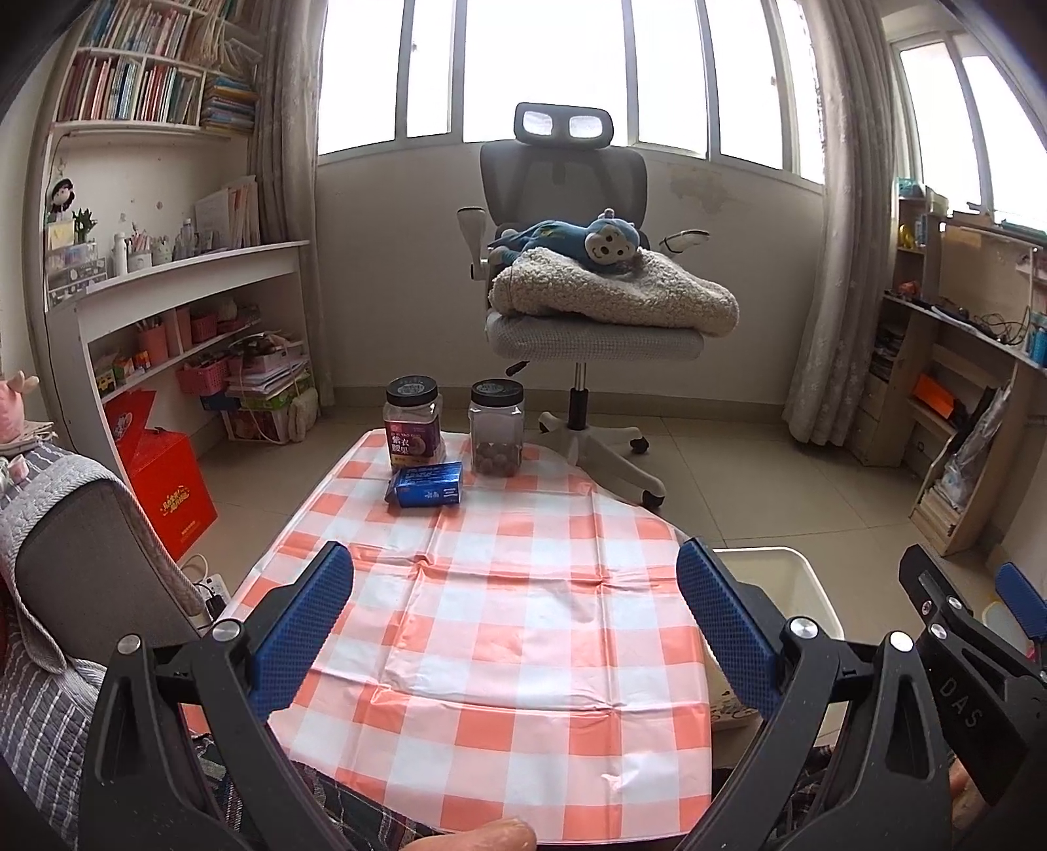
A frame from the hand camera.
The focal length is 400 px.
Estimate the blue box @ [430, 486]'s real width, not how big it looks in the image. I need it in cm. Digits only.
7.0
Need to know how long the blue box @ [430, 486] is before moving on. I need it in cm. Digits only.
12.2
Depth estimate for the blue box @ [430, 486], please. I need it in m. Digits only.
0.644
